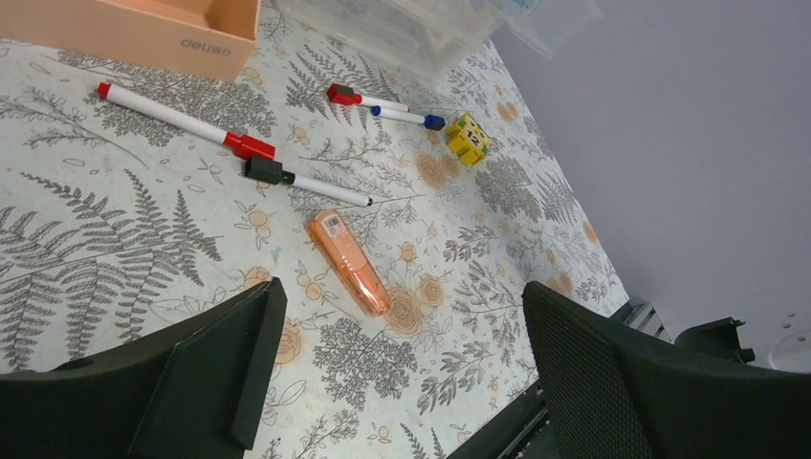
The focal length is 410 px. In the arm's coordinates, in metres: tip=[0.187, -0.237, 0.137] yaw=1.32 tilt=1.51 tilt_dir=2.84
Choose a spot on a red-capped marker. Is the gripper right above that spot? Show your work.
Red-capped marker: at (246, 145)
Where the gripper would land: (253, 368)
Offset right in the image ≈ -0.044 m
Offset up in the image ≈ 0.138 m
Image right, in the arm's axes = (cos(yaw), sin(yaw)) = (cos(1.32), sin(1.32)) = (0.248, 0.969)
Image up, in the arm's axes = (-sin(yaw), cos(yaw)) = (-0.969, 0.248)
Move = offset right × image right + offset up × image up = -0.044 × (0.248, 0.969) + 0.138 × (-0.969, 0.248) = (-0.145, -0.008) m
New position = tip + move = (0.187, -0.237) + (-0.145, -0.008) = (0.042, -0.245) m
Length of the move = √((-0.145)² + (-0.008)²) = 0.145 m
Lined up (within 0.02 m)? 0.145 ≥ 0.02, so no
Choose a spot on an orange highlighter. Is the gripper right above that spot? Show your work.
Orange highlighter: at (330, 233)
Where the gripper would land: (253, 368)
Offset right in the image ≈ 0.028 m
Offset up in the image ≈ 0.098 m
Image right, in the arm's axes = (cos(yaw), sin(yaw)) = (cos(1.32), sin(1.32)) = (0.248, 0.969)
Image up, in the arm's axes = (-sin(yaw), cos(yaw)) = (-0.969, 0.248)
Move = offset right × image right + offset up × image up = 0.028 × (0.248, 0.969) + 0.098 × (-0.969, 0.248) = (-0.088, 0.051) m
New position = tip + move = (0.187, -0.237) + (-0.088, 0.051) = (0.099, -0.186) m
Length of the move = √((-0.088)² + 0.051²) = 0.102 m
Lined up (within 0.02 m)? 0.102 ≥ 0.02, so no
